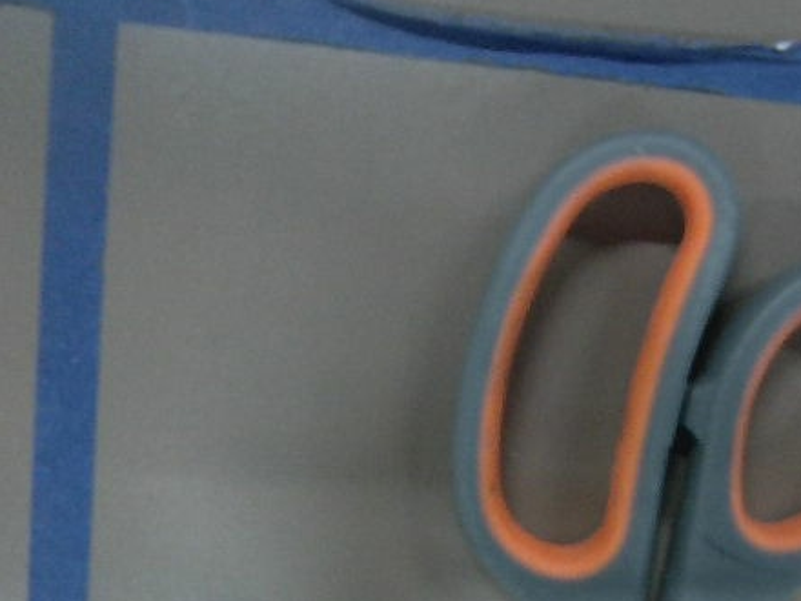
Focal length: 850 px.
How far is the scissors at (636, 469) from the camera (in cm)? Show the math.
Physical size ≈ 6.5 cm
Edge pixels: (472, 340), (792, 592)
Apparent size = √((792 - 472)² + (592 - 340)²) = 407 px
Distance = focal length · physical size / apparent size = 850 · 6.5 / 407 = 13.6 cm
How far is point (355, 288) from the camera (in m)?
0.135
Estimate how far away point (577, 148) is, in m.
0.133
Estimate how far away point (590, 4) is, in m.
0.130
